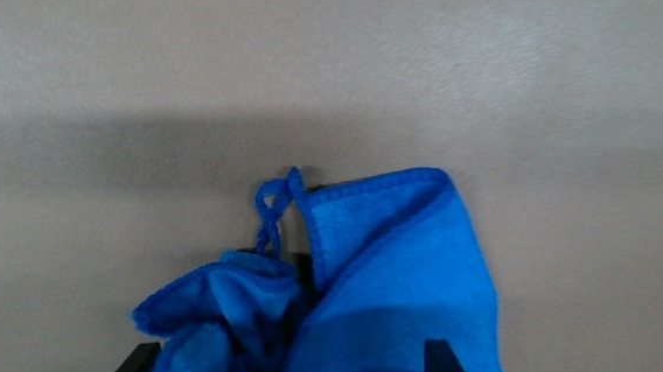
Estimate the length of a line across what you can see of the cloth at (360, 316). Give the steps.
Actual size ~ 13.3 cm
Endpoints: (134, 318), (496, 315)
Apparent size = sqrt((496 - 134)**2 + (318 - 315)**2) = 362 px
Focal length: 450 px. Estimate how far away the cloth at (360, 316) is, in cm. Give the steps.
Depth = focal length * actual size / apparent size = 450 * 13.3 / 362 = 16.5 cm
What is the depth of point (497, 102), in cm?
16.8
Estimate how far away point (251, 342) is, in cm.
15.7
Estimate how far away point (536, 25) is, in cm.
16.2
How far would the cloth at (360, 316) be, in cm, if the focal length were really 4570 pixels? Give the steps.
Depth = focal length * actual size / apparent size = 4570 * 13.3 / 362 = 167.9 cm
